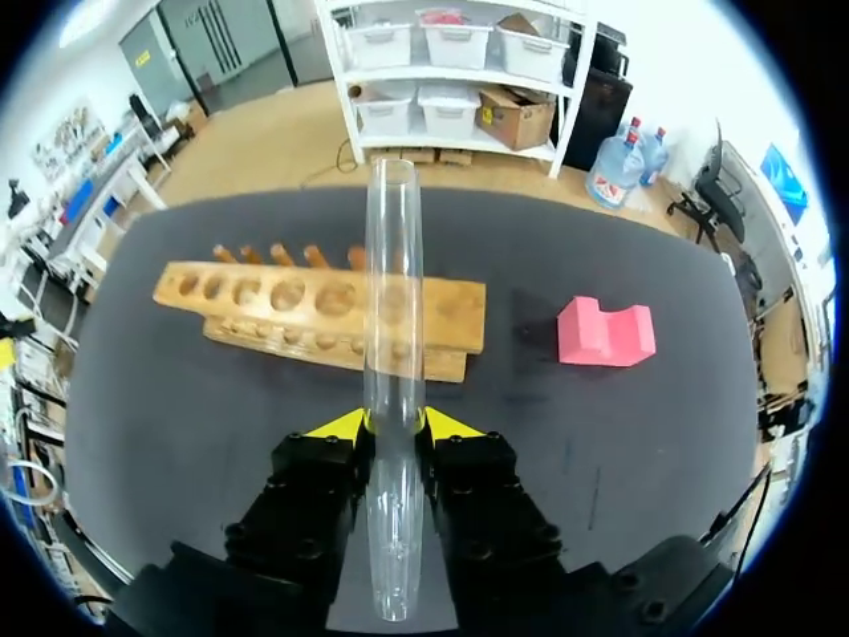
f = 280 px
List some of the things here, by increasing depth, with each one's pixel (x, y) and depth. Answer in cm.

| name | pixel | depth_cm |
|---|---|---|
| wooden test tube rack | [317, 313] | 13.9 |
| pink block | [588, 335] | 16.7 |
| large water bottle | [618, 166] | 94.0 |
| cardboard box | [519, 118] | 100.1 |
| white plastic bin | [449, 110] | 108.0 |
| white plastic bin | [384, 108] | 112.1 |
| white metal shelf | [418, 136] | 125.4 |
| cardboard box | [454, 157] | 134.0 |

